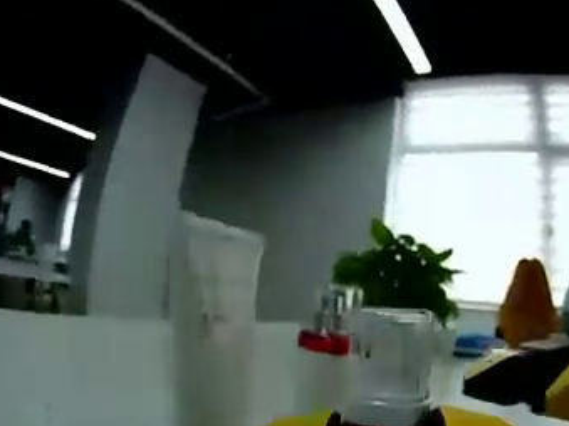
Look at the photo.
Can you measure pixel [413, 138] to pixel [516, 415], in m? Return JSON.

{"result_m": 2.4}

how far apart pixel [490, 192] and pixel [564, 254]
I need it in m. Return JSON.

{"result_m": 0.7}

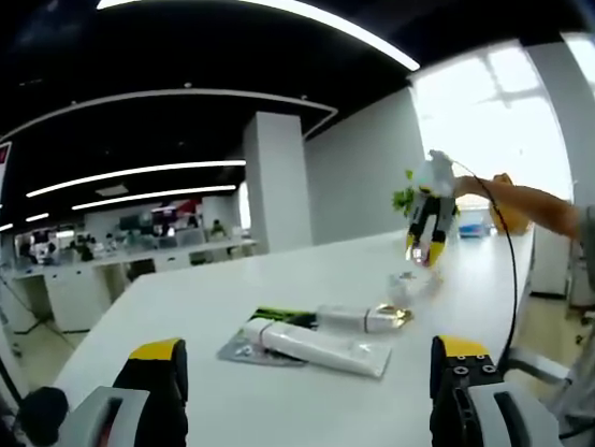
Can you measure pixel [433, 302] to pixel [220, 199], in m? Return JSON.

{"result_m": 5.4}

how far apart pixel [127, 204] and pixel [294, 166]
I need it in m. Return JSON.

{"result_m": 4.4}

